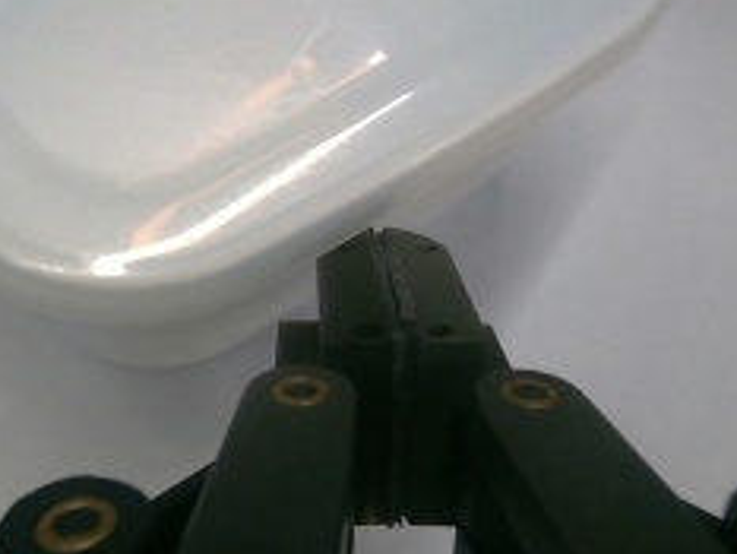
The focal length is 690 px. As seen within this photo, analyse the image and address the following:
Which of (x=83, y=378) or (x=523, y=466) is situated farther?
(x=83, y=378)

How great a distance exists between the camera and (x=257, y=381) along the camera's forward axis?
8.1 centimetres

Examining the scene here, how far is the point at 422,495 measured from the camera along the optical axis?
0.09 metres

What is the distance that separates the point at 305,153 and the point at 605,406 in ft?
0.28

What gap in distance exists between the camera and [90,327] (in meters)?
0.13

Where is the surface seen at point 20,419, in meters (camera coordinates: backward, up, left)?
(-0.127, -0.027, 0.067)

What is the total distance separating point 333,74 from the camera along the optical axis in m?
0.17

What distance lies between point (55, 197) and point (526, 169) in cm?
10.8

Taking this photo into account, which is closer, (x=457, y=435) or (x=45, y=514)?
(x=45, y=514)

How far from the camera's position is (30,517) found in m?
0.06

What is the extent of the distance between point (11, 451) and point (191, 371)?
3.7 centimetres

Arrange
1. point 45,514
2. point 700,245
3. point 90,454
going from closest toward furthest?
point 45,514 → point 90,454 → point 700,245

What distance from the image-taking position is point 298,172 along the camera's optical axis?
142 mm

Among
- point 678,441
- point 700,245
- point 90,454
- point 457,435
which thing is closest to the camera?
point 457,435

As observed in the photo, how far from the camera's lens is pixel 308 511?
60 millimetres

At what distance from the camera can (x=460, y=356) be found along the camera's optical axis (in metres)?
0.09

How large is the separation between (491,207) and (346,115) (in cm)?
4.1

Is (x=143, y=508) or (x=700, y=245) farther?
(x=700, y=245)

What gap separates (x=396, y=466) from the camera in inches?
3.39

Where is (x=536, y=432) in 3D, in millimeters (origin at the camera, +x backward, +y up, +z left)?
(-72, -16, -17)

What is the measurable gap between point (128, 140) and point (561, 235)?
0.10 meters

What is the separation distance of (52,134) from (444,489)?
0.355ft

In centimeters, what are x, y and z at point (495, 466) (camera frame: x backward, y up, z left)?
(-7.1, -2.0, -1.3)
